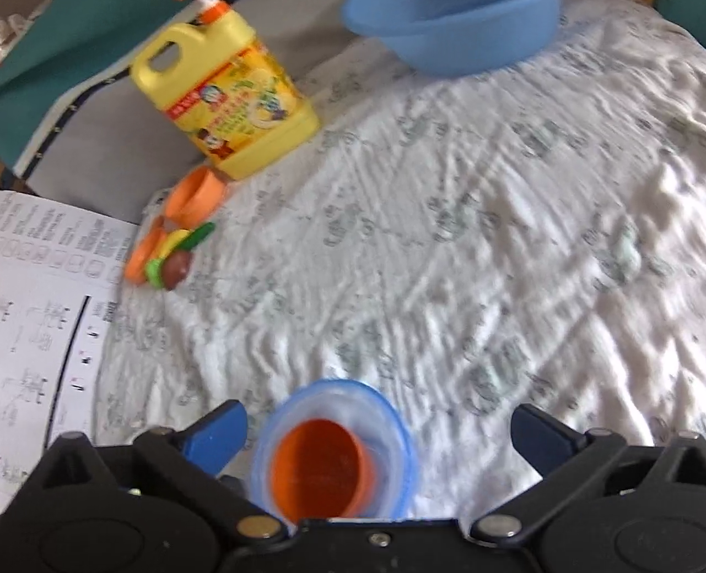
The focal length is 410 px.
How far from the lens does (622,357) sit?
0.18m

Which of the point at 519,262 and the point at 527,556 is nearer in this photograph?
the point at 527,556

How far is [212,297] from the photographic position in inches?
16.39

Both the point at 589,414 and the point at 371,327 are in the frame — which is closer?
the point at 589,414

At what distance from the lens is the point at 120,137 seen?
616mm

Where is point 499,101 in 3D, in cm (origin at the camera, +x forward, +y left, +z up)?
(34.3, -13.6, 17.7)

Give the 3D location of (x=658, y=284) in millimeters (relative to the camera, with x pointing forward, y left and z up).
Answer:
(188, -174, 4)

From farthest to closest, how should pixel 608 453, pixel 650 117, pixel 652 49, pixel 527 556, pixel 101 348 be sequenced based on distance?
pixel 101 348, pixel 652 49, pixel 650 117, pixel 608 453, pixel 527 556

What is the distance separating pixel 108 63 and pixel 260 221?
0.46 metres

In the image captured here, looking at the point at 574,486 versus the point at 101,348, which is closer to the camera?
the point at 574,486

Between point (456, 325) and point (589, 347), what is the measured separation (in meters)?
0.09

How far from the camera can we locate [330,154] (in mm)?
430

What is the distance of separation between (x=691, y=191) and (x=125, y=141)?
0.79 meters

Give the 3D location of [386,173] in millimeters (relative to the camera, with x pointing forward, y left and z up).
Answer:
(373, -31, 106)

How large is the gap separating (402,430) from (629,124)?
28.6 cm

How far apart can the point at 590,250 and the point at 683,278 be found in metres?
0.06

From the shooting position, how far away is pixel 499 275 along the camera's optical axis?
254 millimetres

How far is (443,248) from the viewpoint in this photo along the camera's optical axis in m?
0.29

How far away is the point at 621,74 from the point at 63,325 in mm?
822

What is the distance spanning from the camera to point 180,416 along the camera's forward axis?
354 millimetres

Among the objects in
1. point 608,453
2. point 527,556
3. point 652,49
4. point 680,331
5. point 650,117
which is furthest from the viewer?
point 652,49

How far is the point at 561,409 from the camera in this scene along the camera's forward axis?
0.19 metres

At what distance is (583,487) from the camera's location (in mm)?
61
